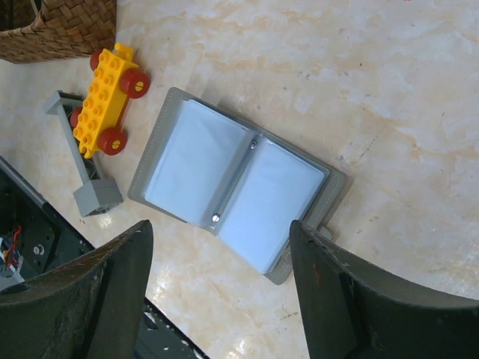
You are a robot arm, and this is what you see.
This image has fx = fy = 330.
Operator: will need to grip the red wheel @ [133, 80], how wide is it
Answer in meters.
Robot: It's about 0.026 meters across.
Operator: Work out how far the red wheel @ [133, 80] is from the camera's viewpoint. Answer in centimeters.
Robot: 30.2 centimeters.
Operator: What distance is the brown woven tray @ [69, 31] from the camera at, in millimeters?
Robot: Maybe 305 millimeters.
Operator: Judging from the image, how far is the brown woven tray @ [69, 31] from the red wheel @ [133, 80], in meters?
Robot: 0.078 meters or so.
